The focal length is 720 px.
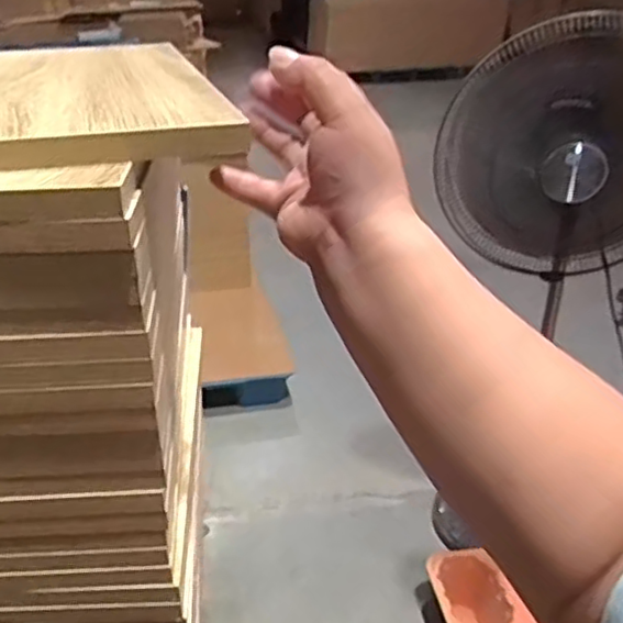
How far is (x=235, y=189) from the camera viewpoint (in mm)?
440

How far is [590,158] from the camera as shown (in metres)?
1.31

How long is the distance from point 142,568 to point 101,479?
7.4 centimetres

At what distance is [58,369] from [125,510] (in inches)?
4.06

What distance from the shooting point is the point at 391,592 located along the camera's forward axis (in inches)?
70.79

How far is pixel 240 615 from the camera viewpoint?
1661 mm

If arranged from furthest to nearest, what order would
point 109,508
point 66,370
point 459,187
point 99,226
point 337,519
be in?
point 337,519 → point 459,187 → point 109,508 → point 66,370 → point 99,226

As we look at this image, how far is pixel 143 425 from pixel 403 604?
1581 mm

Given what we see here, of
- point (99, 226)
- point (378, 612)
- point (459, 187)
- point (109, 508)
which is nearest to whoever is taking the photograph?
point (99, 226)

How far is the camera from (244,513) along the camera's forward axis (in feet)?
6.69

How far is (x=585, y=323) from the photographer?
161.2cm

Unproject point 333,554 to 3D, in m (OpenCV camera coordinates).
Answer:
(0.058, 0.647, 1.883)

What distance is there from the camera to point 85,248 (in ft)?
1.08

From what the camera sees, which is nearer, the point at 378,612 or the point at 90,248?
the point at 90,248

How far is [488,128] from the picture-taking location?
4.475ft

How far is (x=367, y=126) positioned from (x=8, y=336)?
209 mm

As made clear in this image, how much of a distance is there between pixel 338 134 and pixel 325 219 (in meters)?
0.04

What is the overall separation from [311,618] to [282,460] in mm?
486

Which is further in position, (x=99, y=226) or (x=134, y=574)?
(x=134, y=574)

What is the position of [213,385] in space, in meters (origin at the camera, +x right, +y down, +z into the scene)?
(-0.320, 0.239, 2.312)

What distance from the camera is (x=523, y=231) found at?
153.0 cm

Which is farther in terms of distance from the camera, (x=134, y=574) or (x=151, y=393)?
(x=134, y=574)

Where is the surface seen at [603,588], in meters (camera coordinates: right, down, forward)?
(0.127, 0.121, 0.317)
